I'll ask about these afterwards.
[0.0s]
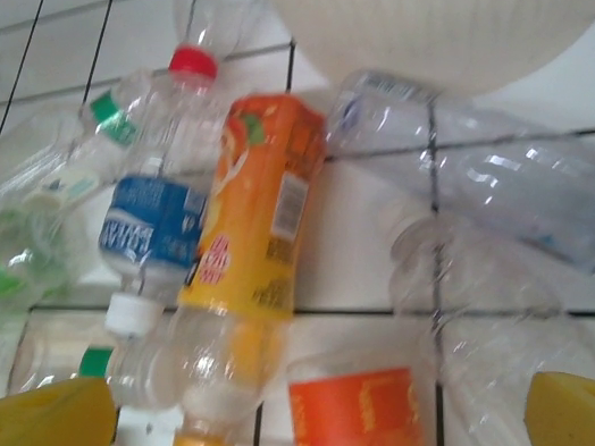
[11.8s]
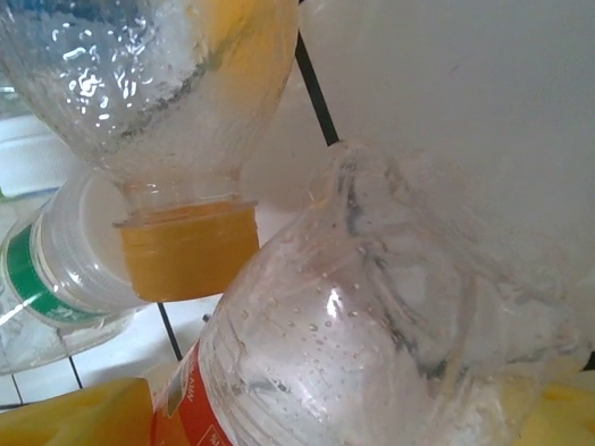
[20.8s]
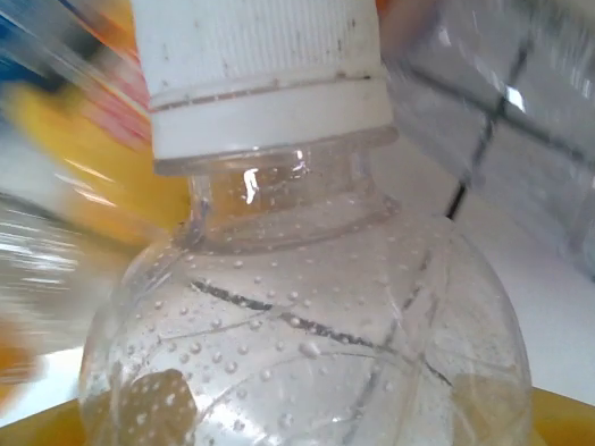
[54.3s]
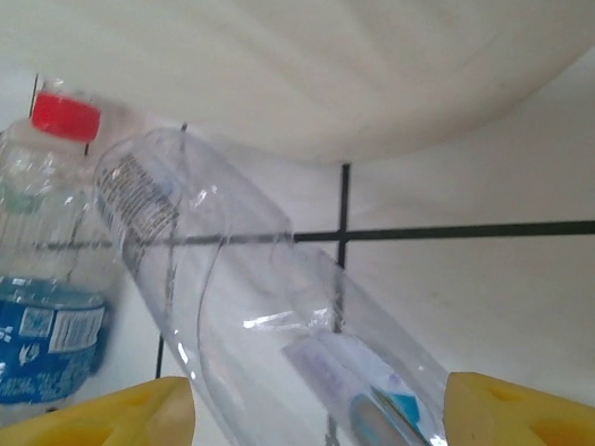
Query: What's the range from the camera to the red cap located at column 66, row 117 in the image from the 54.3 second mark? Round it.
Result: 24 centimeters.
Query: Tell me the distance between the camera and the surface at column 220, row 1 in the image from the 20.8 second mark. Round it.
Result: 7 centimeters.
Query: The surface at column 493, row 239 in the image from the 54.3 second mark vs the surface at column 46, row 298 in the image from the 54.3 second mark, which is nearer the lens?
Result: The surface at column 493, row 239 in the image from the 54.3 second mark.
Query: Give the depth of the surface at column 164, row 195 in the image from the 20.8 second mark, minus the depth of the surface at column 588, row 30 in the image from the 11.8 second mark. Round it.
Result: 3 centimeters.
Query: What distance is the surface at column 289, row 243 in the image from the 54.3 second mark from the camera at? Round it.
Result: 18 centimeters.
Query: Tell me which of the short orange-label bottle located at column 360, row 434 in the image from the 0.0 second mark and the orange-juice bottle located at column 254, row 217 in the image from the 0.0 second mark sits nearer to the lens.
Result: The short orange-label bottle.
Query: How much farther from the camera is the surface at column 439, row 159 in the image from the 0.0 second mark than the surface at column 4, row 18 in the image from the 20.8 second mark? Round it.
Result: 16 centimeters.
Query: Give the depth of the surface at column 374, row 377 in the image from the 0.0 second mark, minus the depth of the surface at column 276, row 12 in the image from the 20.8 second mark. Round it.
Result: 12 centimeters.
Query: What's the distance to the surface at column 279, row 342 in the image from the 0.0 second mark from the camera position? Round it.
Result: 24 centimeters.
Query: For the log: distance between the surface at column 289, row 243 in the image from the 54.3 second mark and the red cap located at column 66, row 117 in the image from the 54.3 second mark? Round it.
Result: 14 centimeters.
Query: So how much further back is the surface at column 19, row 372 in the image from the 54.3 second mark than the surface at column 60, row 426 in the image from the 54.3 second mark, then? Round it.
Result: 13 centimeters.
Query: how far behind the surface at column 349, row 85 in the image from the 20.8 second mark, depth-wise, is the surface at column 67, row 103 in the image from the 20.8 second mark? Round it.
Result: 3 centimeters.
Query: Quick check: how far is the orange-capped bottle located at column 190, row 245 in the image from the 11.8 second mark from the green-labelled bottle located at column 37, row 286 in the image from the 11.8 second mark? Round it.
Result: 6 centimeters.
